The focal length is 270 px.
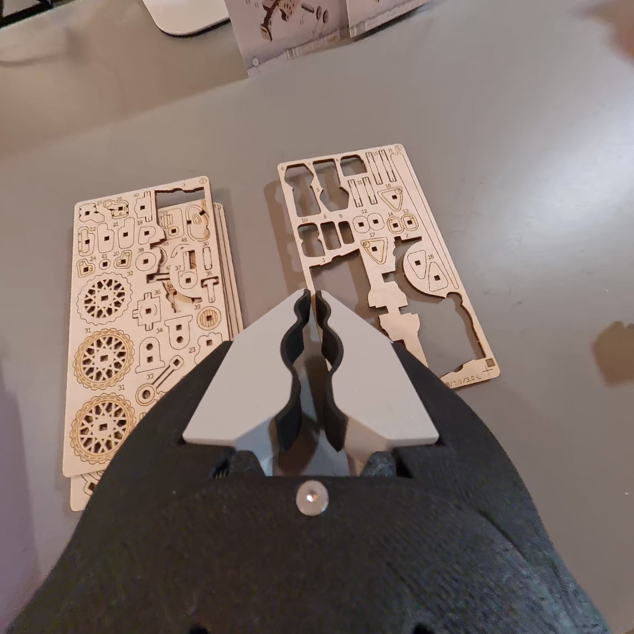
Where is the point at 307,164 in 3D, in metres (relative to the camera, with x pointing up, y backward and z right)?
(0.106, -0.185, -0.006)

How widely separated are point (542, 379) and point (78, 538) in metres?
0.192

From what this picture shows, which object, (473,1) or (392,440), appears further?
(473,1)

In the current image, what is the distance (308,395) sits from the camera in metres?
0.148

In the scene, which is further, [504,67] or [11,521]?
[504,67]

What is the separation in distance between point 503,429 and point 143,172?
0.937ft

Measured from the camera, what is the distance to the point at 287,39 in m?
0.210

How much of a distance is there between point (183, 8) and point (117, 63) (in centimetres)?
8.0

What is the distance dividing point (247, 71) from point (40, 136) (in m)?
0.172

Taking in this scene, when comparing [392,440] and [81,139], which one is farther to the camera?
[81,139]

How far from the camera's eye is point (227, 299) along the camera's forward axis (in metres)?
0.160

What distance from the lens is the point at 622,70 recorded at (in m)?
0.197

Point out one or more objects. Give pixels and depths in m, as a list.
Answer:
- wooden parts sheet [425,240]: 0.167 m

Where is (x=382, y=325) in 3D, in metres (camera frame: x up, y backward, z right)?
(-0.005, -0.154, 0.038)

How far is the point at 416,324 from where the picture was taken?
153 millimetres

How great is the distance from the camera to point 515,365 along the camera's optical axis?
147mm

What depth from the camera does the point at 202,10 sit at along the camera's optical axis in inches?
9.37

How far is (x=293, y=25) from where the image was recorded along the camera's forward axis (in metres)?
0.205
